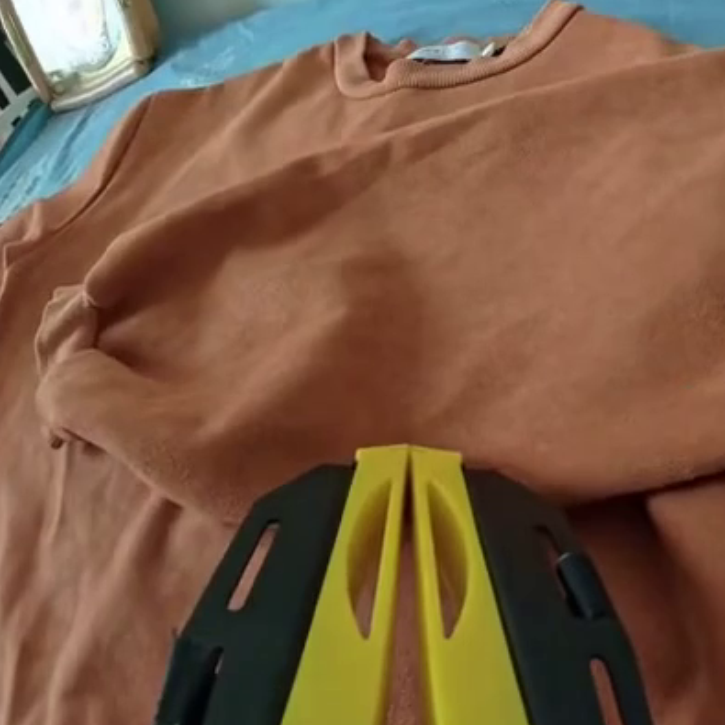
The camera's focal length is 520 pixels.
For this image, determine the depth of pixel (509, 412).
The camera is 15.6 centimetres from pixel (509, 412).
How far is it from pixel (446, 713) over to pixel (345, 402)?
roughly 13.1 centimetres
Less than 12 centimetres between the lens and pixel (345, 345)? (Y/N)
N.
